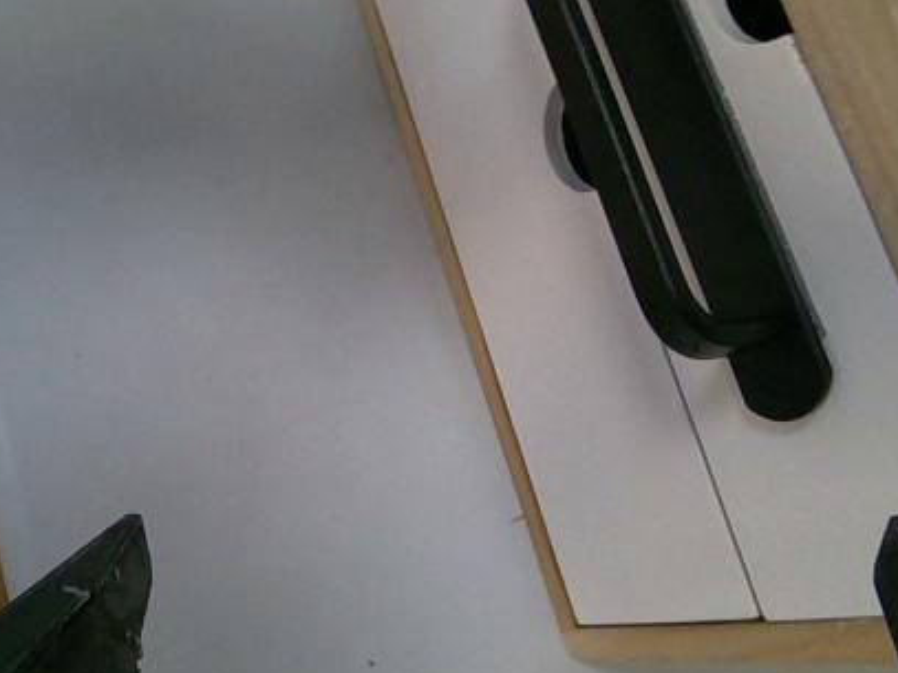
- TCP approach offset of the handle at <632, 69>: 16.4 cm.
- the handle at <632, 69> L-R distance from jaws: Right 4.7 cm.
